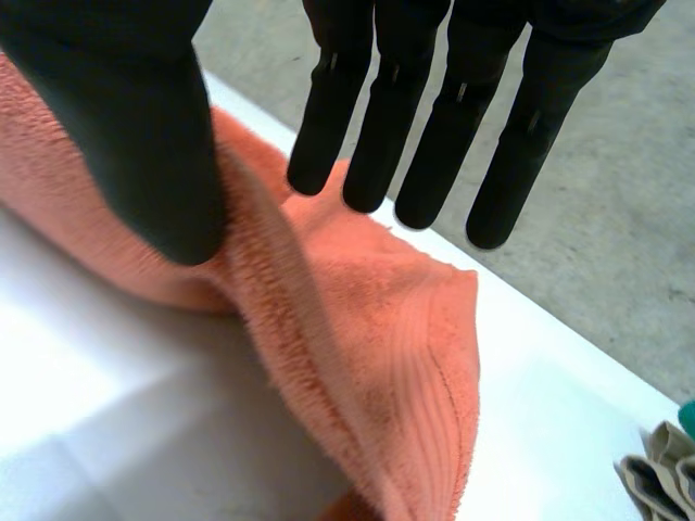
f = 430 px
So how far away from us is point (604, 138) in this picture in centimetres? About 51.1 centimetres.
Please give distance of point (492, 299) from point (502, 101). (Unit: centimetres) About 26.3 centimetres.
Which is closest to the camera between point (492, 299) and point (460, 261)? Point (492, 299).
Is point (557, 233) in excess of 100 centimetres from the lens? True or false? False.
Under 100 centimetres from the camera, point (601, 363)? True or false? True.
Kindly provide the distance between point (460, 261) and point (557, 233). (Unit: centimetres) About 12.8 centimetres.
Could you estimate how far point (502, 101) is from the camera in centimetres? About 55.2 centimetres.
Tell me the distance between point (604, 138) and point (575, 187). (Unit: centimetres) About 6.4 centimetres.
